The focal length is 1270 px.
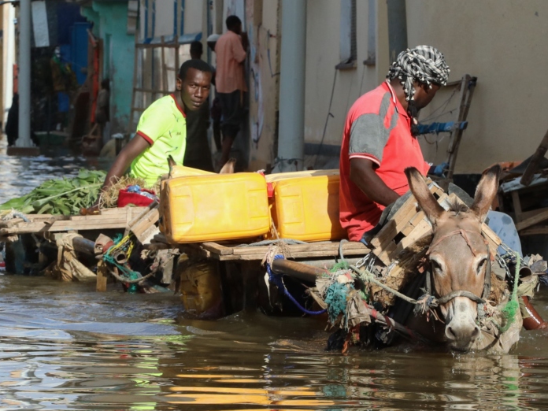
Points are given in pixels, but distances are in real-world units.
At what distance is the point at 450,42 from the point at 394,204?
19.9 feet

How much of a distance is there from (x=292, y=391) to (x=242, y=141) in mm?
15070

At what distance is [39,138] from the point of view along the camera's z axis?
34.4 metres

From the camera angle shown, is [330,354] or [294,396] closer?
[294,396]

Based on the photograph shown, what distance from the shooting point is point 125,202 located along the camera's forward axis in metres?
9.16

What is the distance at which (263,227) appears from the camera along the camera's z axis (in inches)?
273

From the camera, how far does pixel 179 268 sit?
7.54 m

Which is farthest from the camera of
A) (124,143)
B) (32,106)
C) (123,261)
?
(32,106)

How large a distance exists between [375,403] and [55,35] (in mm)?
31213

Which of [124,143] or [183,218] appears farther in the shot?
[124,143]

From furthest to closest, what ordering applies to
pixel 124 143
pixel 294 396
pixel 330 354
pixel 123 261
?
pixel 124 143, pixel 123 261, pixel 330 354, pixel 294 396

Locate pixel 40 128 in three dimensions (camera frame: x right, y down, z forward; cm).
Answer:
(-677, -223, 3650)

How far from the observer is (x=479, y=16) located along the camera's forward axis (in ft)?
38.3

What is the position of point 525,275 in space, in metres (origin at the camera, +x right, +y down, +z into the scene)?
(1.16, 0.32, 5.95)

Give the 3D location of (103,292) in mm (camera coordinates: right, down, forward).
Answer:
(-1200, 613, 8889)

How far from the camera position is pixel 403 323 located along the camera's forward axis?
6.08 metres

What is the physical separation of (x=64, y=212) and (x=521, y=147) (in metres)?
4.20

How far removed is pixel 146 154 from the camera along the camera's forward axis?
9.21 metres

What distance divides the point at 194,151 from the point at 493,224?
13.2 meters

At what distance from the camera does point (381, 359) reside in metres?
6.04

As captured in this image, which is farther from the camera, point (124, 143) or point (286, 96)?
point (124, 143)

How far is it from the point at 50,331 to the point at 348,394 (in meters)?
2.39

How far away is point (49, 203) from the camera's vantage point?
393 inches
